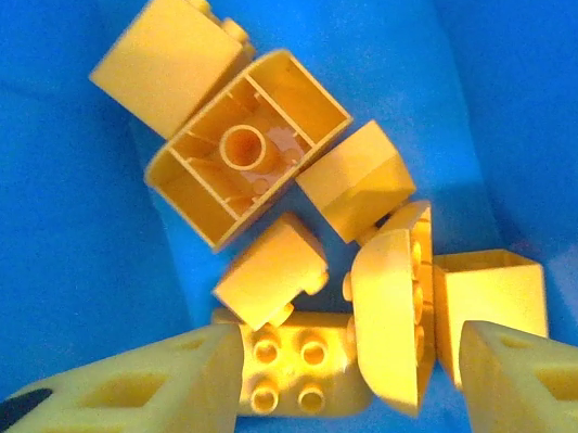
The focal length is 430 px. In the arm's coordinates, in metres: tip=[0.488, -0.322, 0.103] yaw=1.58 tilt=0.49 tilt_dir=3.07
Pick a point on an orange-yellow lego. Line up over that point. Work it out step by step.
Orange-yellow lego: at (300, 372)
Where the gripper would land: (344, 304)
Error right in the picture: about -0.015 m
Error up in the picture: about -0.026 m
Picture right, in the arm's axes = (cos(yaw), sin(yaw)) = (cos(1.58), sin(1.58)) = (-0.009, 1.000)
Picture up, in the arm's axes = (-sin(yaw), cos(yaw)) = (-1.000, -0.009)
Move = error right * picture right + error up * picture up = -0.015 * (-0.009, 1.000) + (-0.026) * (-1.000, -0.009) = (0.026, -0.015) m
Target = tip + move = (0.488, -0.322) + (0.026, -0.015) = (0.514, -0.337) m
Distance to move = sqrt(0.026^2 + (-0.015)^2) = 0.030 m
Lined up to begin with (within 0.02 m)? 0.030 >= 0.02, so no
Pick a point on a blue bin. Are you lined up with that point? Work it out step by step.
Blue bin: at (515, 54)
Where the gripper would land: (344, 304)
Error right in the picture: about 0.048 m
Error up in the picture: about 0.074 m
Picture right, in the arm's axes = (cos(yaw), sin(yaw)) = (cos(1.58), sin(1.58)) = (-0.009, 1.000)
Picture up, in the arm's axes = (-sin(yaw), cos(yaw)) = (-1.000, -0.009)
Move = error right * picture right + error up * picture up = 0.048 * (-0.009, 1.000) + 0.074 * (-1.000, -0.009) = (-0.074, 0.047) m
Target = tip + move = (0.488, -0.322) + (-0.074, 0.047) = (0.414, -0.275) m
Distance to move = sqrt((-0.074)^2 + 0.047^2) = 0.088 m
Lined up (within 0.02 m)? 0.088 >= 0.02, so no
